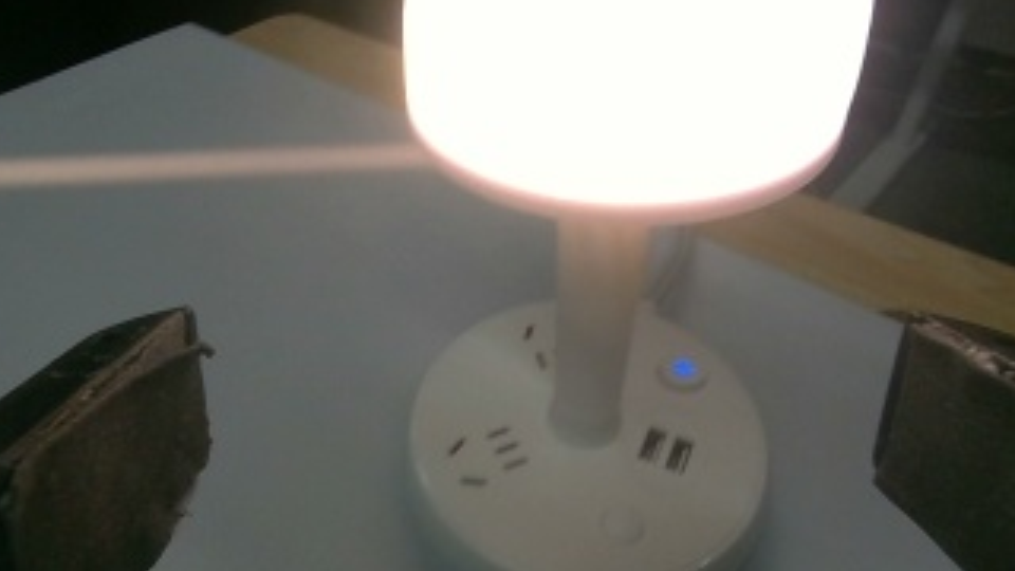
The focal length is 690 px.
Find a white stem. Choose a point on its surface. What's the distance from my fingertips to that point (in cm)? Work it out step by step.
Where the fingertips would meet: pixel (522, 337), depth ≈ 11.2 cm
White stem: pixel (601, 245), depth ≈ 16.2 cm
Ahead = object depth − fingertip depth = 16.2 − 11.2 = 5.0 cm
Right of the fingertips ≈ 2.2 cm
Down from the fingertips ≈ -1.9 cm
Straight-line distance = √(ahead² + right² + down²) = √(5.0² + 2.2² + (-1.9)²) = 5.8 cm
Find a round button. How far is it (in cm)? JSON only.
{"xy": [620, 518], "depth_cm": 19.9}
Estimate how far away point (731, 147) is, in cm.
11.8
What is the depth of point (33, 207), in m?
0.374
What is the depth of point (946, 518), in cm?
8.1
